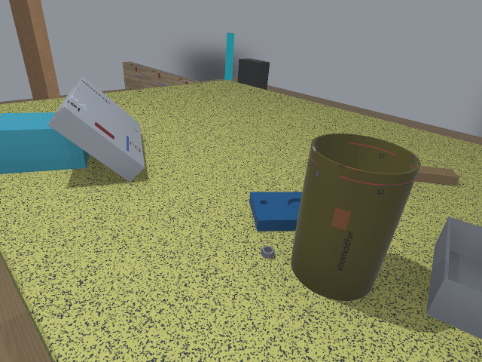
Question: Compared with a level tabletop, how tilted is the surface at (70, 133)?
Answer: 90 deg

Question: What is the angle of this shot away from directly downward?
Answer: 62 deg

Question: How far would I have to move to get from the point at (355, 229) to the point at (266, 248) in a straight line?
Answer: 3.4 inches

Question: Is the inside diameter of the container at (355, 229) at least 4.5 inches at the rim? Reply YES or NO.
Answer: NO

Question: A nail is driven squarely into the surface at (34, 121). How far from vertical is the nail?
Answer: 0 deg

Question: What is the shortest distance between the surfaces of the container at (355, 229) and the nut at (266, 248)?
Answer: 0.5 inches

